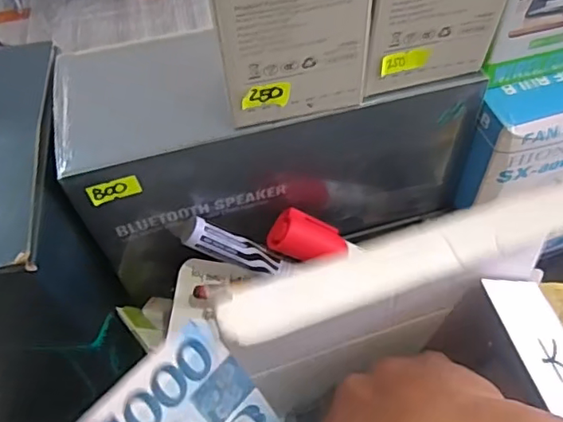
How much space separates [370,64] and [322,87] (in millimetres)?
23

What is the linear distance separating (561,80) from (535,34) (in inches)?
1.67

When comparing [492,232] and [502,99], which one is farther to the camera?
[502,99]

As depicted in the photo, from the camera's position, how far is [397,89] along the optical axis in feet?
0.821

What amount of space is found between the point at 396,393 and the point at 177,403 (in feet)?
0.320

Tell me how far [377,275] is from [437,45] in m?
0.103

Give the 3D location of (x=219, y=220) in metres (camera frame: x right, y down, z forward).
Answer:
(-0.032, 0.004, 0.296)

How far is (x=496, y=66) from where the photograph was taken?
0.851 feet

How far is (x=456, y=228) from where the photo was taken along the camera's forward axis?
0.230 m

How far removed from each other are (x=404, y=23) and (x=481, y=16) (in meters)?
0.035

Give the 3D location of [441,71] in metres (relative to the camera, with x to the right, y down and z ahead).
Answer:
(0.075, -0.066, 0.249)

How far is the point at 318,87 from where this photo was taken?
233 millimetres

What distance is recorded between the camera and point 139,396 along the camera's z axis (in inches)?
7.90

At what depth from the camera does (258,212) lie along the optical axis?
30.5 cm

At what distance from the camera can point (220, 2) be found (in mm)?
188

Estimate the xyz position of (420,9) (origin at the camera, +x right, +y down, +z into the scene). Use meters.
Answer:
(0.056, -0.081, 0.212)

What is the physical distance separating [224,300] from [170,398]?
38 millimetres

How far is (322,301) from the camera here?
0.218 meters

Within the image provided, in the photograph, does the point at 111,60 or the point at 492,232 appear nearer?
the point at 492,232

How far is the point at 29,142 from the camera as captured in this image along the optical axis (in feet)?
0.792
